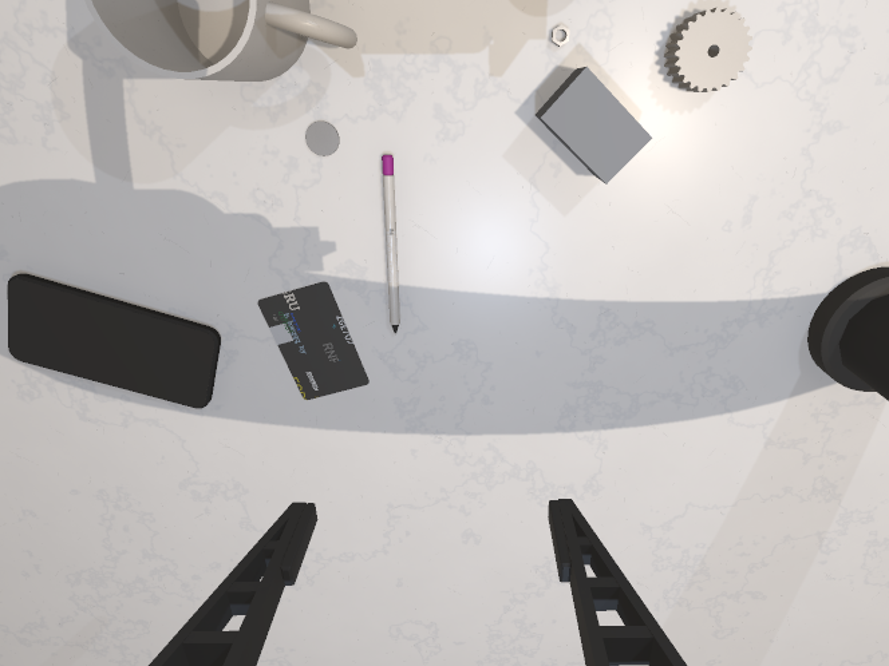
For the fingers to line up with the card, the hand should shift 10.6 cm left.
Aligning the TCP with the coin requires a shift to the left.
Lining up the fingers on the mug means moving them 14.3 cm left and 12.8 cm up.
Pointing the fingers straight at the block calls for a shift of 7.8 cm right and 7.2 cm up.
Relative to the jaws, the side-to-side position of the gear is 14.2 cm right.
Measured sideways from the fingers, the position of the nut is 6.5 cm right.
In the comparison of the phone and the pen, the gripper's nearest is the pen.
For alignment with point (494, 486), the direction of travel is right.
